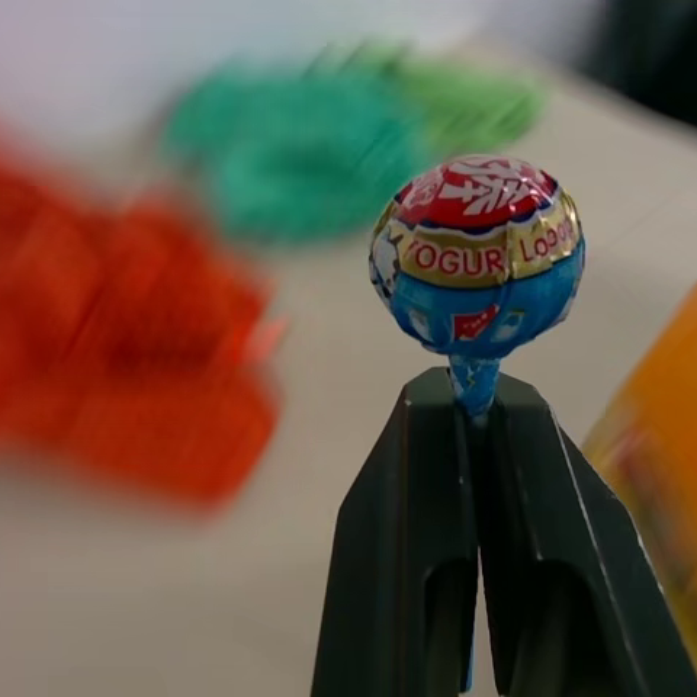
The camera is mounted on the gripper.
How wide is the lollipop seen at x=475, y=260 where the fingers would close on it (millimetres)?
27 millimetres.
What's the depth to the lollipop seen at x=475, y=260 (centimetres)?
7 centimetres.
